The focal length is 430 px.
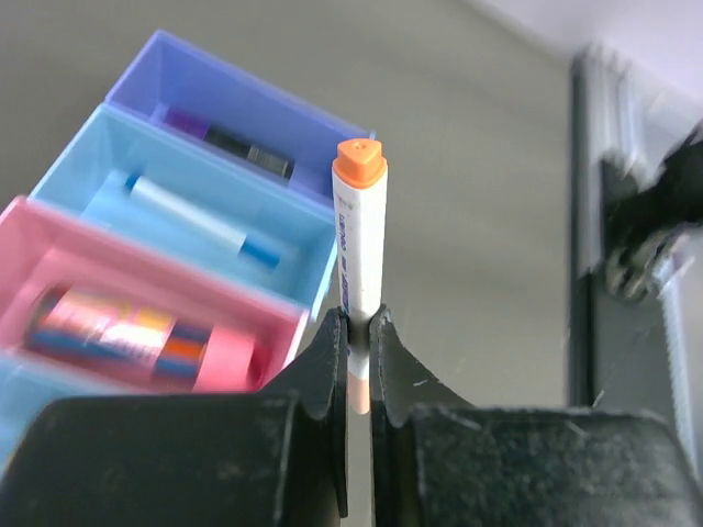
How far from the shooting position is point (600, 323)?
46.8 cm

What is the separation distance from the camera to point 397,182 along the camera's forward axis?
1.387ft

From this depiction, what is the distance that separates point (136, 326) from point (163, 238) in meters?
0.08

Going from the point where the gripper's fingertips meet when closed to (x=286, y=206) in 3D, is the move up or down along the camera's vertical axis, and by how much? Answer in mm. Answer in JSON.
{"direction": "up", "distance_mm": 59}

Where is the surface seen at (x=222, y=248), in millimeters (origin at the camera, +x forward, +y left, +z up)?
(326, 102, 12)

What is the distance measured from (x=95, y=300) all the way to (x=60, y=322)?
20mm

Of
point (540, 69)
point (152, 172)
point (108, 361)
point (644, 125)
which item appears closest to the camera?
point (108, 361)

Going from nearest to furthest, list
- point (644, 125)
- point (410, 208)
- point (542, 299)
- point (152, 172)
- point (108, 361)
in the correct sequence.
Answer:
1. point (108, 361)
2. point (152, 172)
3. point (410, 208)
4. point (542, 299)
5. point (644, 125)

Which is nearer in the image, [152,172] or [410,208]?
[152,172]

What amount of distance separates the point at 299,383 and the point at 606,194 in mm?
579

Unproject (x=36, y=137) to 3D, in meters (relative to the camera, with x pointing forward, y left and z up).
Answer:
(0.302, 0.228, 0.090)

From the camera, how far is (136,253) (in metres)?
0.24

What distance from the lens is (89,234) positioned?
0.772 feet

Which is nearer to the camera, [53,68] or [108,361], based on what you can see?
[108,361]

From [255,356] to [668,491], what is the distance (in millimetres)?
267

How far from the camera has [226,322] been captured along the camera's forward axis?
282 millimetres

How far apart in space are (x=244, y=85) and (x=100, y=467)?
0.32 metres

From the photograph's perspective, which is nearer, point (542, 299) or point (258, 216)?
point (258, 216)

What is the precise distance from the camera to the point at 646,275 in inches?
20.09

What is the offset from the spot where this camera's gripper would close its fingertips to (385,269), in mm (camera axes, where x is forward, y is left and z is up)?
(234, -24, 14)

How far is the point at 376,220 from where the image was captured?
0.10 m

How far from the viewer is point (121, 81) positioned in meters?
0.26

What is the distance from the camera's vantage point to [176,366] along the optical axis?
254 millimetres

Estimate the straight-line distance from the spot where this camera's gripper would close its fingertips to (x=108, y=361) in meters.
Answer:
0.17

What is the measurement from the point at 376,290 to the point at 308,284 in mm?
179

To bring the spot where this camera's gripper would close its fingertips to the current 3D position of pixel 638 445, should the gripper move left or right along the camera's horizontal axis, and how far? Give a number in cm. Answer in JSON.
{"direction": "right", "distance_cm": 2.0}

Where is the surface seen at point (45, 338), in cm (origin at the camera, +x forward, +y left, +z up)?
(23.3, 17.1, -4.1)
